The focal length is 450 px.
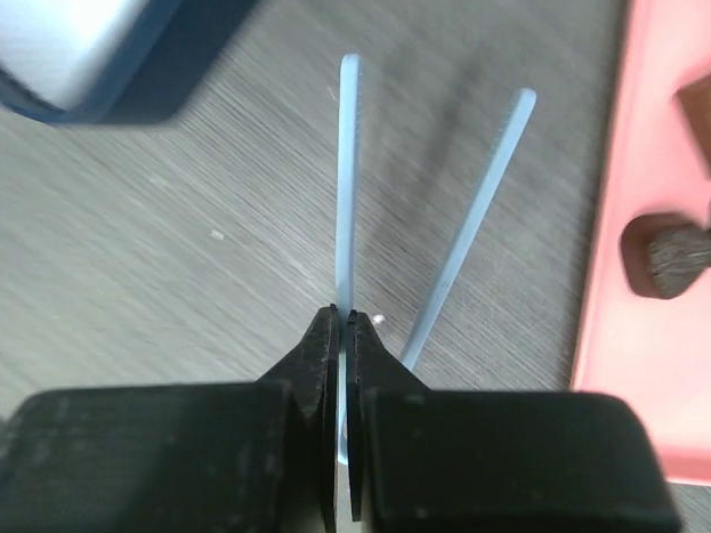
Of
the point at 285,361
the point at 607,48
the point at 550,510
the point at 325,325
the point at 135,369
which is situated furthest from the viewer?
the point at 135,369

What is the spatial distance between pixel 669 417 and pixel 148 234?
244mm

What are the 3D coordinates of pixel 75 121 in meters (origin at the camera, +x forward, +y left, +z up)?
(0.139, 0.088, 0.046)

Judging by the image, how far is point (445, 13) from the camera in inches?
6.38

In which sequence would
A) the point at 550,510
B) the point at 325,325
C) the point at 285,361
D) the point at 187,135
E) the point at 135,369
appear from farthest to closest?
the point at 135,369
the point at 187,135
the point at 325,325
the point at 285,361
the point at 550,510

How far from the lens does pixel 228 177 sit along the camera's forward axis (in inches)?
7.51

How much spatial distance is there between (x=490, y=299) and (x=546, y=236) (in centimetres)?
3.4

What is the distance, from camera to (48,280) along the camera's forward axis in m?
0.22

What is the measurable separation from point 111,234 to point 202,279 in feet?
0.16

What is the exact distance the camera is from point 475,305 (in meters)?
0.19

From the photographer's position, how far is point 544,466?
3.1 cm

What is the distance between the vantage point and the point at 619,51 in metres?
0.16

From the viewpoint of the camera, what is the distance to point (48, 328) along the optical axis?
0.23m

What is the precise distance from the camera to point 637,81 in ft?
0.52

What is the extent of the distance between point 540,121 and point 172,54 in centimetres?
13.2

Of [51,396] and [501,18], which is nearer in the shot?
[51,396]

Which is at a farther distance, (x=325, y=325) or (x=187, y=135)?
(x=187, y=135)

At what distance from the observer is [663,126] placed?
0.16 metres

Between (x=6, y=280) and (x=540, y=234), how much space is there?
25.5 centimetres

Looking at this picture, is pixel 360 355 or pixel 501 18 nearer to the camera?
pixel 360 355

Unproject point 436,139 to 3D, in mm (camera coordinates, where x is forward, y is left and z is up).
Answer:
(175, -32, 50)

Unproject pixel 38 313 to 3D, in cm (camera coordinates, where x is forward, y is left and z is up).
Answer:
(22.5, 16.2, -2.4)

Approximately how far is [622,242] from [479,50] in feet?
0.29
